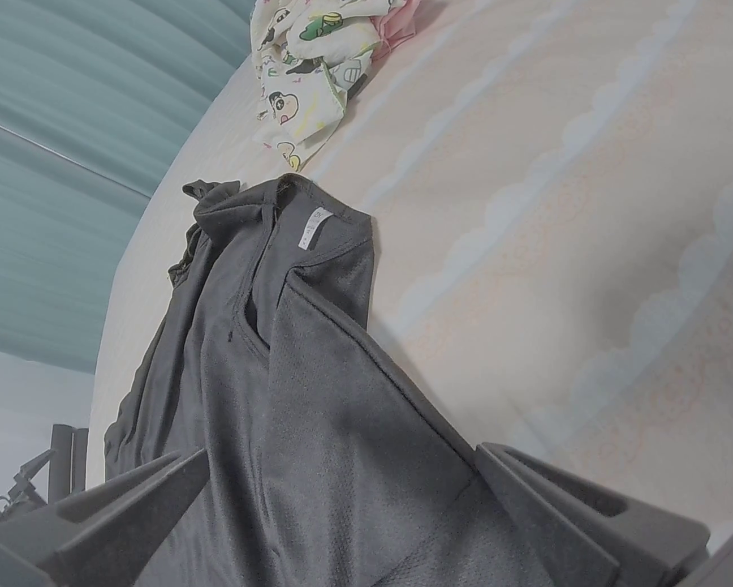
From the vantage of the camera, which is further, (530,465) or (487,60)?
(487,60)

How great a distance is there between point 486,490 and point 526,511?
0.03 metres

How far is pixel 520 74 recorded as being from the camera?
0.14 m

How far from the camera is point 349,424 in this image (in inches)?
4.85

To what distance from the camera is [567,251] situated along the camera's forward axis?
0.346ft

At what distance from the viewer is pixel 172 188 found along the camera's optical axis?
0.71m

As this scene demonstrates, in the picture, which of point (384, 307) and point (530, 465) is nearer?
point (530, 465)

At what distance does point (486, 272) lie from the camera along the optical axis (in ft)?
0.41

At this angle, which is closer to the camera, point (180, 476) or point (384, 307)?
point (180, 476)

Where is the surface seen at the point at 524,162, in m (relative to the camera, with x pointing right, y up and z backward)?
(0.077, 0.063, -0.128)

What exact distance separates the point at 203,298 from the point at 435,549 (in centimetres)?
27.2

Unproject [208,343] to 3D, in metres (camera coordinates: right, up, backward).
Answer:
(-0.124, -0.039, -0.210)

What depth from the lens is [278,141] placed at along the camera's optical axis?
0.26m

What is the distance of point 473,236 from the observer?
0.436 feet

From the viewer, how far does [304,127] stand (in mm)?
227

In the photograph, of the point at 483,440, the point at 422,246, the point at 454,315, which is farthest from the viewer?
the point at 422,246

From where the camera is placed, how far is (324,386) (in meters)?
0.13

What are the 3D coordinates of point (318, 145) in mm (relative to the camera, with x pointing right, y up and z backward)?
(-41, 131, -243)

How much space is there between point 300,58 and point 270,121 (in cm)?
7.0

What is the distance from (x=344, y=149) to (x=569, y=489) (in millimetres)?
239

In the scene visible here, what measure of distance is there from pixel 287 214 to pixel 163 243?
1.499 feet

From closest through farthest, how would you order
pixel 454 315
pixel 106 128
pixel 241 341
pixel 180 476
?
pixel 180 476 < pixel 454 315 < pixel 241 341 < pixel 106 128
